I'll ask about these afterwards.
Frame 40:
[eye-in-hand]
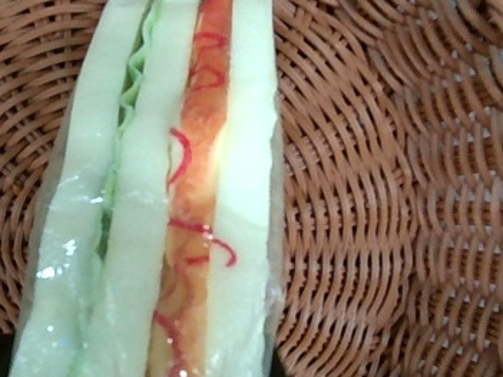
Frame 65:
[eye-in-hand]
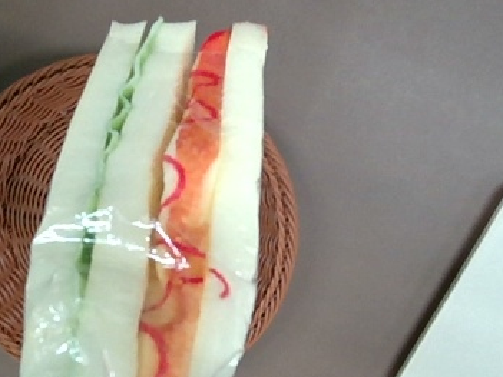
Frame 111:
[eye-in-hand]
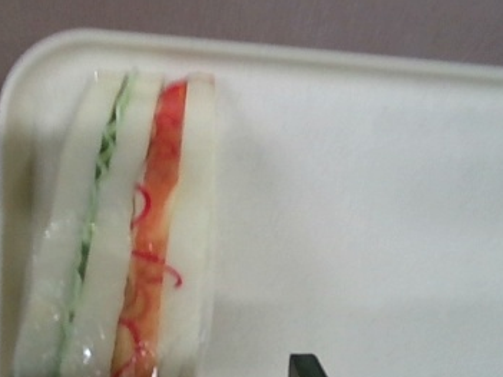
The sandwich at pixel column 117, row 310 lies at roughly 153 millimetres from the camera.
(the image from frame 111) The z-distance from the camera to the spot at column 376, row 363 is 244 millimetres.
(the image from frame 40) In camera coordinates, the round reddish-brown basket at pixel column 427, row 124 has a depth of 192 millimetres.
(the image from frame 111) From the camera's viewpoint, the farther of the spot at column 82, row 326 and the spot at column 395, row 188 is the spot at column 395, row 188.
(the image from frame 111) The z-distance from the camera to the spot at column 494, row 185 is 238 millimetres.
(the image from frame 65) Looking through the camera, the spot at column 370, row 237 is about 521 millimetres away.
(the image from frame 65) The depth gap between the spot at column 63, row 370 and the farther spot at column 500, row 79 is 395 millimetres.
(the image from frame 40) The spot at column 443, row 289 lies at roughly 203 millimetres from the camera.
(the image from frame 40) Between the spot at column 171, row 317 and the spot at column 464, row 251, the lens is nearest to the spot at column 171, row 317.
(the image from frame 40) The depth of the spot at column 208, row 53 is 142 millimetres.
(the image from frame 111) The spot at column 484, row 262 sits 242 millimetres from the camera.
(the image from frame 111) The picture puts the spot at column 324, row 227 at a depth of 233 millimetres.
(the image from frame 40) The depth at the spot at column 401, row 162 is 203 millimetres.
